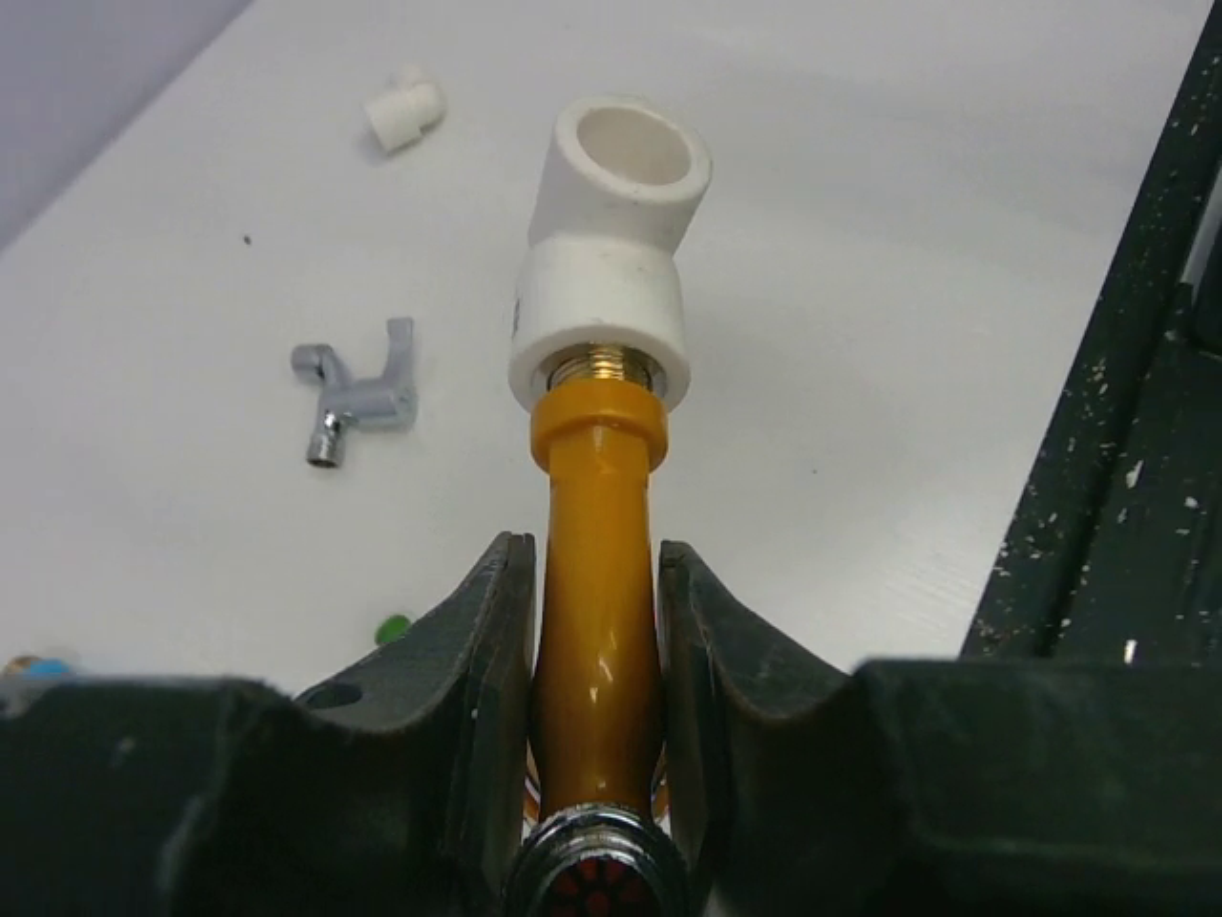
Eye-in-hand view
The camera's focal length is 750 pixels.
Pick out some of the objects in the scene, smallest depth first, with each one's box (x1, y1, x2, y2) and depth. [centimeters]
- white pipe fitting: [510, 96, 712, 411], 14.7 cm
- blue plastic object: [21, 659, 74, 678], 39.1 cm
- gray faucet: [290, 317, 416, 468], 42.5 cm
- white pipe fitting: [365, 65, 447, 155], 51.9 cm

